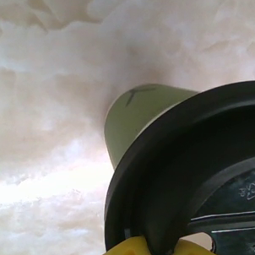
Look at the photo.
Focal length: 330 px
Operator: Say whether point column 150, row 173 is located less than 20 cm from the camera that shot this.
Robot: Yes.
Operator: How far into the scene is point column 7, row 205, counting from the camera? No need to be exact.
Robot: Estimated at 24 cm.
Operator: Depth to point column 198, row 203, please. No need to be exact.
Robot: 8 cm, roughly.
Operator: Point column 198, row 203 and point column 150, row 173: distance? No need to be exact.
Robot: Roughly 2 cm in a straight line.
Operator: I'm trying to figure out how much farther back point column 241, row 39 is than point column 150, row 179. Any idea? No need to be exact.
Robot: My estimate is 16 cm.
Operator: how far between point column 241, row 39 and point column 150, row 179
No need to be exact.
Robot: Best guess: 20 cm.
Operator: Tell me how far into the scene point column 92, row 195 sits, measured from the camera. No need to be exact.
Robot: Looks like 26 cm.
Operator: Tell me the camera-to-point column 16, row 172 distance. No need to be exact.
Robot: Point column 16, row 172 sits about 24 cm away.
